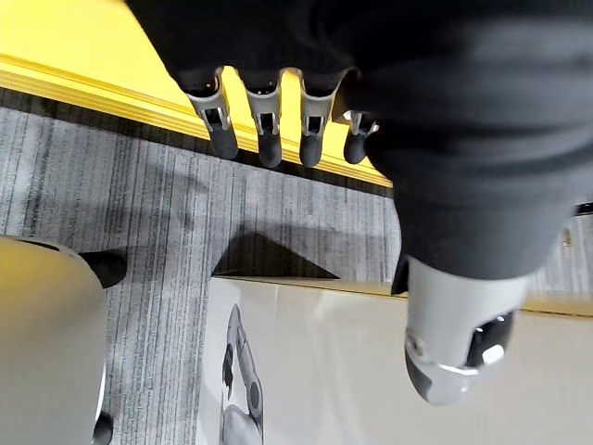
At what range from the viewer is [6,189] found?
454 millimetres

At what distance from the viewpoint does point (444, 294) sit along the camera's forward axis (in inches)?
2.65

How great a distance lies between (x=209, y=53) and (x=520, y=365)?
152mm

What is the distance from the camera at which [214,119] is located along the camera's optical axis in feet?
0.455

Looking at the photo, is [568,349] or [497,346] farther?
[568,349]

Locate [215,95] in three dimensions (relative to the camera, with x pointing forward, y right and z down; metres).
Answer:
(0.122, -0.039, -0.059)

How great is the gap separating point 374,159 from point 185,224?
576 millimetres

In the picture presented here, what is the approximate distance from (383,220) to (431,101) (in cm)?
81.8

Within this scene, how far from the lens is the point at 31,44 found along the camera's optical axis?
1.010 feet

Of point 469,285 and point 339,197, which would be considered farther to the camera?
point 339,197

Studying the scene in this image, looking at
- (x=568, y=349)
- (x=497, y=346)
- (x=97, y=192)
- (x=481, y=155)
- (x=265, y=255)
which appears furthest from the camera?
(x=265, y=255)

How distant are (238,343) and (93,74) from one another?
382mm

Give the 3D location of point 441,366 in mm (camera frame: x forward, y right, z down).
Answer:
(78, 39, 39)

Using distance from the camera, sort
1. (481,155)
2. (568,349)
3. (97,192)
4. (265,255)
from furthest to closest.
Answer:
(265,255)
(97,192)
(568,349)
(481,155)

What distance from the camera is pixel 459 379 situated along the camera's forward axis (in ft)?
0.264

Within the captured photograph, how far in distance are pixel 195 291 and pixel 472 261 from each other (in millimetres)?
586

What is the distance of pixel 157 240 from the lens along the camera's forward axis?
553 millimetres

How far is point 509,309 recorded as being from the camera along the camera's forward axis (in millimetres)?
66

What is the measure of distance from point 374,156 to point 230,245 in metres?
0.583

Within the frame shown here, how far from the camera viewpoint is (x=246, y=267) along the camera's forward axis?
0.632 m

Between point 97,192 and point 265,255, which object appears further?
point 265,255

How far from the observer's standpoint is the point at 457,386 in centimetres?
8.3

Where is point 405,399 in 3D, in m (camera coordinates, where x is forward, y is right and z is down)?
(0.146, 0.053, 0.089)
